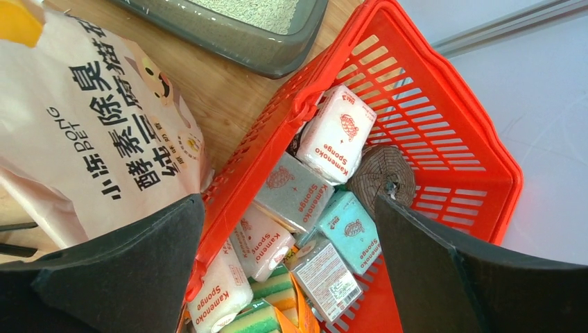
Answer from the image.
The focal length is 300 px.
The printed paper litter bag seen at (102, 159) should sit in the middle of the final image. Trimming is not allowed, only adding canvas: which side, right or left?
(a) right (b) left
b
Where should a robot be, left or right of the printed paper litter bag seen at (102, 159), to pull it away from the side edge of the picture it's nearest?
(a) left (b) right
b
